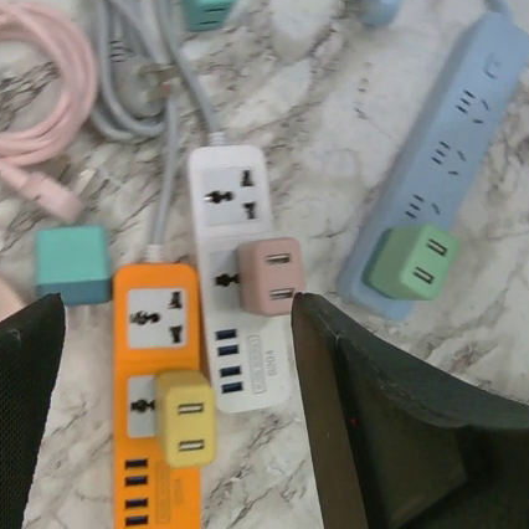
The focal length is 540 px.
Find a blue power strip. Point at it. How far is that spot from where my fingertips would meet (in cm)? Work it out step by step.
Where the fingertips would meet: pixel (178, 304), depth ~ 14.9 cm
Blue power strip: pixel (438, 162), depth ~ 35.7 cm
Ahead = object depth - fingertip depth = 35.7 - 14.9 = 20.8 cm
Right of the fingertips ~ 16.3 cm
Down from the fingertips ~ -6.9 cm
Distance = sqrt(ahead**2 + right**2 + down**2) = sqrt(20.8**2 + 16.3**2 + (-6.9)**2) = 27.3 cm
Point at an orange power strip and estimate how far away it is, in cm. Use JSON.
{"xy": [158, 330], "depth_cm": 30.8}
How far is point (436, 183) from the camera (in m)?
0.35
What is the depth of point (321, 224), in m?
0.37
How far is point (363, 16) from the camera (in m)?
0.38
